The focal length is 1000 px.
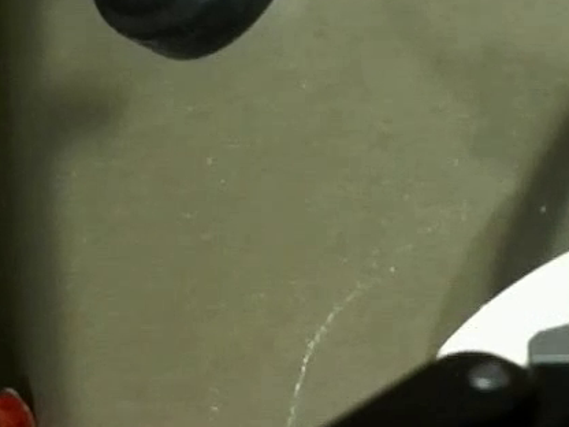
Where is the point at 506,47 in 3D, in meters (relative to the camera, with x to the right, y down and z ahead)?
(0.062, -0.047, 0.276)

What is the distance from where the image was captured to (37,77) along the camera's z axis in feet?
1.442

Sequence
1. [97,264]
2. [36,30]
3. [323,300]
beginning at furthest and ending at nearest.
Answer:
[36,30]
[97,264]
[323,300]

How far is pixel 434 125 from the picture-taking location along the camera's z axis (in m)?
0.289

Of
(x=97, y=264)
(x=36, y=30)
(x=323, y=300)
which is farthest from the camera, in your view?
(x=36, y=30)

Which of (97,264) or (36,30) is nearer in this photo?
(97,264)

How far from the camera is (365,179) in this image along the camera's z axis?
0.303 m

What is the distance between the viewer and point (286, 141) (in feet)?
1.085

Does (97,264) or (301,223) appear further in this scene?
(97,264)

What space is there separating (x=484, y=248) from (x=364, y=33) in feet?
0.282

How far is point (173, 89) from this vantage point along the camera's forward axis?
1.235ft

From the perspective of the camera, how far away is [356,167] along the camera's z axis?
30.7 cm

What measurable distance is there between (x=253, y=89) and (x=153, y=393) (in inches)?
4.25

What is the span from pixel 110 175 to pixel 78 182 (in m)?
0.019

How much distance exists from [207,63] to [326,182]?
3.08 inches

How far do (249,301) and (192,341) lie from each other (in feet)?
0.093

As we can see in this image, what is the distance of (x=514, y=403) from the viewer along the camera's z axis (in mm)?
114

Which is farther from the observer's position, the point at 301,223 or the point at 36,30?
the point at 36,30

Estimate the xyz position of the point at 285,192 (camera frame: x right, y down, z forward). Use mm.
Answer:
(1, -7, 327)

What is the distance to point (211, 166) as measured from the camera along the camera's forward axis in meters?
0.354

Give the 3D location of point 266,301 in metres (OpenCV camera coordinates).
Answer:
(-0.005, 0.028, 0.323)

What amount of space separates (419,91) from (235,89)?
8.0cm

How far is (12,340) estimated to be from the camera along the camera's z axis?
414mm
